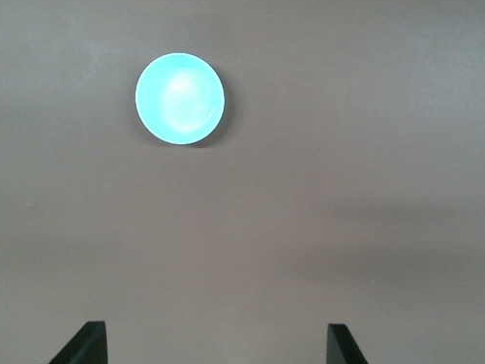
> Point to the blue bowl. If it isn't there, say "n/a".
(181, 99)
